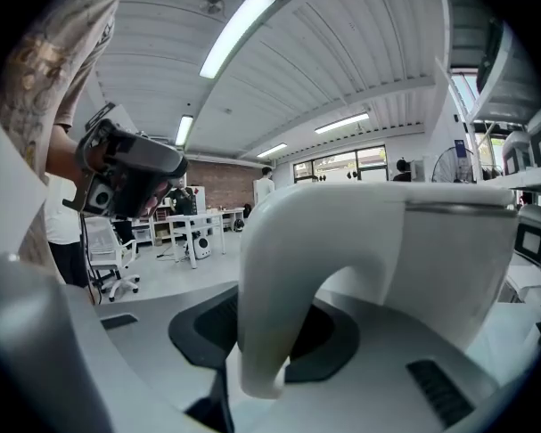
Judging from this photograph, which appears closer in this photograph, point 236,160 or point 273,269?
point 273,269

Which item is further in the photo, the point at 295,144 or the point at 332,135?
the point at 295,144

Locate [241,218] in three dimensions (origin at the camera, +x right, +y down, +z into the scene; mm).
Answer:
(-1100, 84, 4940)

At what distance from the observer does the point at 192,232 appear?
2191 millimetres

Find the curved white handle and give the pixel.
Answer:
(269, 284)

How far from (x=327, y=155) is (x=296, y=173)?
1413 mm

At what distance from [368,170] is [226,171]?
4819mm

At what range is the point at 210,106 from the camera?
2051 mm

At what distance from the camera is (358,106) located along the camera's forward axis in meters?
2.024

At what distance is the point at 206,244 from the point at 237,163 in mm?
3553

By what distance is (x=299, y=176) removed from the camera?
16.778ft

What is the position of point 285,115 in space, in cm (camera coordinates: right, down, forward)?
(34.8, -230.0, 261.4)

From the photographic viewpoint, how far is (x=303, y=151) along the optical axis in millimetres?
4626

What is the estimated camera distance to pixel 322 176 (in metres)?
4.522

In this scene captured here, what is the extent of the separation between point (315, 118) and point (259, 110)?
1.217m

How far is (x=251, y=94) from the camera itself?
1916 mm

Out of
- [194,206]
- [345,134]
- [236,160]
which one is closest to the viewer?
[194,206]

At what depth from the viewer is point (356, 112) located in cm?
225.0
